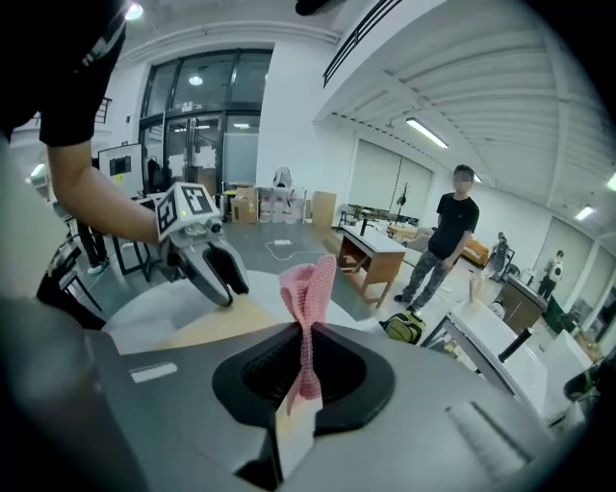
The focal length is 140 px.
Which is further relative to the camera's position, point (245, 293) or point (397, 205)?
point (397, 205)

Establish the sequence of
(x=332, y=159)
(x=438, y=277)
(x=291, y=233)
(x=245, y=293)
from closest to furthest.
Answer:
(x=245, y=293), (x=438, y=277), (x=291, y=233), (x=332, y=159)

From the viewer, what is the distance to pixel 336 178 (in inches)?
141.77

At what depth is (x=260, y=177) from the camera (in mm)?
3161

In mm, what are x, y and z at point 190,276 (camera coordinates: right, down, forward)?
(-166, 36, 172)

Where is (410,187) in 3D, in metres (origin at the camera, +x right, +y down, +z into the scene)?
(3.652, -2.223, 4.269)

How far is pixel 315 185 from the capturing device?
3573mm

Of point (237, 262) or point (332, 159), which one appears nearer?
point (237, 262)

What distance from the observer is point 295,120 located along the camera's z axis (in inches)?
107.52

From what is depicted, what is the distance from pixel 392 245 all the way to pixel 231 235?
7.955 feet

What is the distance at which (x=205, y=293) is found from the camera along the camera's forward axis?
0.571 feet

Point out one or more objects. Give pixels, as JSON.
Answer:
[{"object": "cloth", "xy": [310, 289]}, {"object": "standing person", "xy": [443, 241]}]

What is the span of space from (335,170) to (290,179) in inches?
56.67

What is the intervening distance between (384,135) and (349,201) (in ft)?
7.266

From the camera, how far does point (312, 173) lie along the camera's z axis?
11.205ft

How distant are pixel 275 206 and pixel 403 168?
4342mm

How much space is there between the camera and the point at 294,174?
3.325 m

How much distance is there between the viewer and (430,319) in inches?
55.69
